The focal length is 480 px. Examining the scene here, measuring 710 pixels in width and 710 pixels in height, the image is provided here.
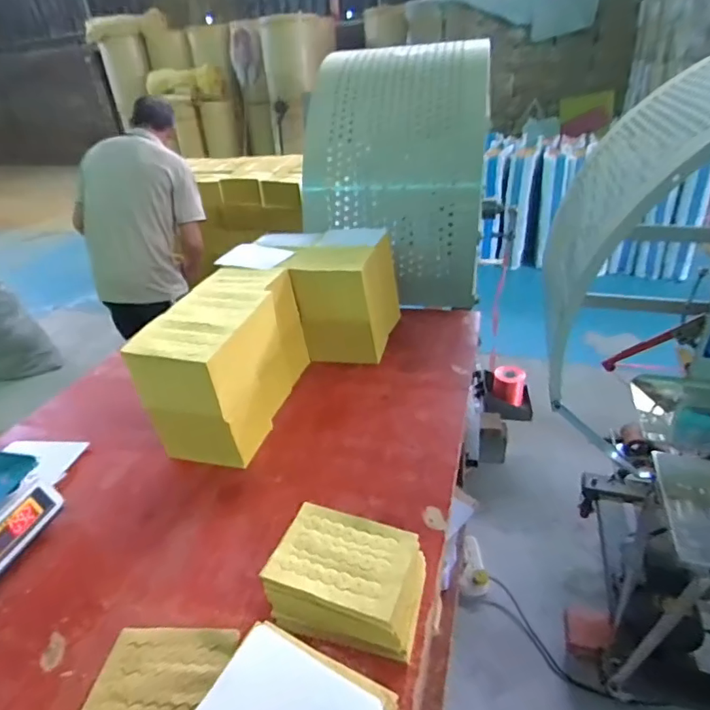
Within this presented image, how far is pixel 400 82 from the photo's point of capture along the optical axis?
121.2cm

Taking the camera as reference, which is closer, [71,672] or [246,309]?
[71,672]

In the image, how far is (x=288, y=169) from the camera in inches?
87.57

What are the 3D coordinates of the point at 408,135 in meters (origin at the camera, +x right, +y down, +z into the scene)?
(0.127, -0.523, 1.148)

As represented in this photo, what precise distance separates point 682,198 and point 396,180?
197.3 cm

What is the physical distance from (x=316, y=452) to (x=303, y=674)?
16.24 inches

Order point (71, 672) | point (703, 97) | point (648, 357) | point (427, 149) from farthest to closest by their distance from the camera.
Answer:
point (648, 357), point (427, 149), point (703, 97), point (71, 672)

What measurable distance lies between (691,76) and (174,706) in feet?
3.892

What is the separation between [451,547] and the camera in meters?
1.130

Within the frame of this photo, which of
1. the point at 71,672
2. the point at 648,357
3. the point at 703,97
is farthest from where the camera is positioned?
the point at 648,357

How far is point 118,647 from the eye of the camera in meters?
0.571

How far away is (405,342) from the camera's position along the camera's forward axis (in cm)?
111.2

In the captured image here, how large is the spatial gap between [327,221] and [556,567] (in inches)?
52.31

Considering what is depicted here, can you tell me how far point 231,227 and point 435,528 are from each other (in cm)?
178.2

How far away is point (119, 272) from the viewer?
1740 millimetres

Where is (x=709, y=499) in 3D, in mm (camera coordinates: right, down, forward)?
(805, 328, 1073)

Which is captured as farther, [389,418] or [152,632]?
[389,418]

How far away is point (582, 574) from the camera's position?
159.0cm

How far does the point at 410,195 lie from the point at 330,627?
966mm

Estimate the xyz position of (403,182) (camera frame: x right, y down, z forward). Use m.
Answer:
(0.119, -0.423, 1.177)

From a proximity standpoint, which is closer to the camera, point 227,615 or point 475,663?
point 227,615

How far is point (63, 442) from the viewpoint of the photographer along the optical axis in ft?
2.950

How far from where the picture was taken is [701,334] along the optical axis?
3.354 ft
